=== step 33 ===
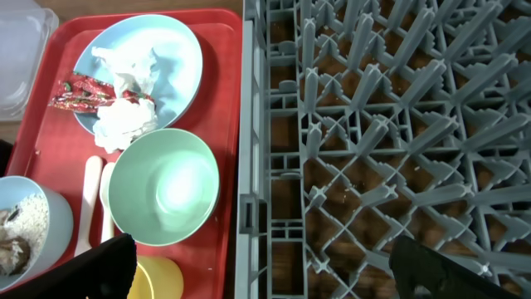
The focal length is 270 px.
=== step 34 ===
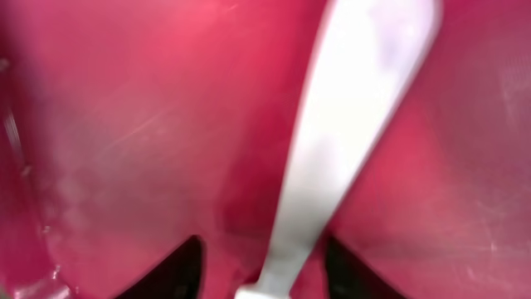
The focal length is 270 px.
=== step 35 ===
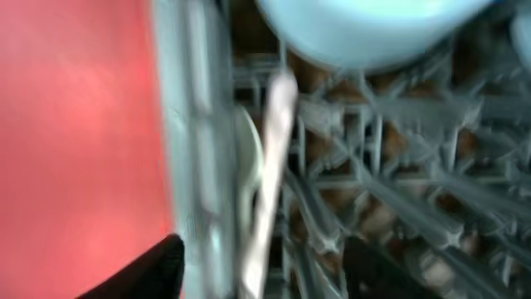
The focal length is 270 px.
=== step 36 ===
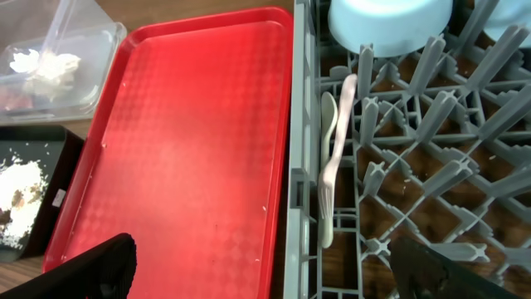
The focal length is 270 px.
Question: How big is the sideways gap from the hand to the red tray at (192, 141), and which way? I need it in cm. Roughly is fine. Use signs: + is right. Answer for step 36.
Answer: -9

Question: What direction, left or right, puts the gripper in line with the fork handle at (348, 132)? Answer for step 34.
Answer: right

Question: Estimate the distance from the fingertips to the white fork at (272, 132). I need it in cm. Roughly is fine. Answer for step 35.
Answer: 8

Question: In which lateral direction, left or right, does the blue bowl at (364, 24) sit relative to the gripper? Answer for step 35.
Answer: right

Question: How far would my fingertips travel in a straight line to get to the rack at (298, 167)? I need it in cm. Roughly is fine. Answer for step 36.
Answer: 11

